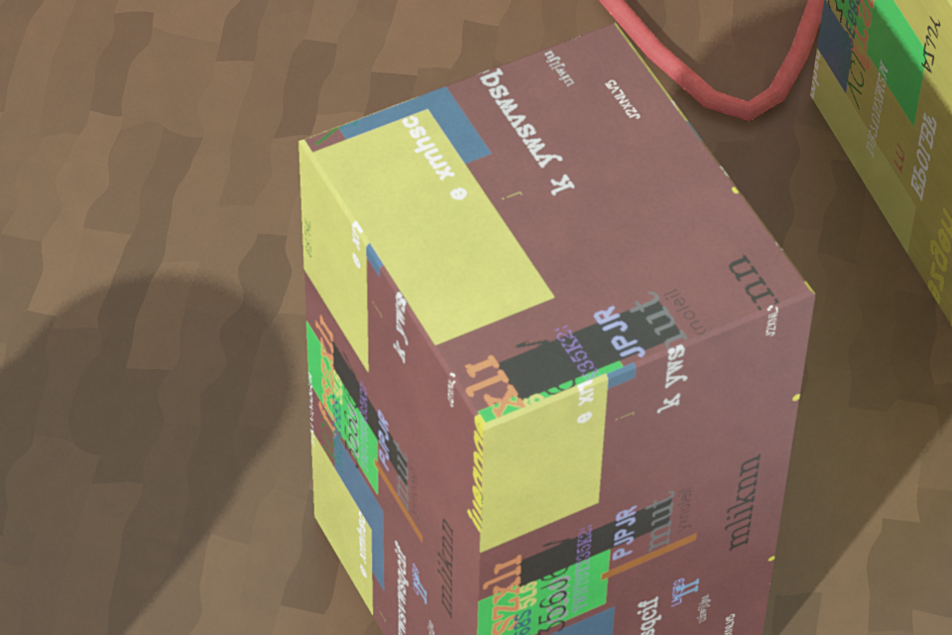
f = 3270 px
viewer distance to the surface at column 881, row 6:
75.6 centimetres
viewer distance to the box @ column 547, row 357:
60.2 centimetres
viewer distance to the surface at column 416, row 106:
63.9 centimetres
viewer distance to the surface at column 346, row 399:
67.2 centimetres
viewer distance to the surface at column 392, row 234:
61.9 centimetres
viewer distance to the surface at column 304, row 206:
64.8 centimetres
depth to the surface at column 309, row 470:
74.4 centimetres
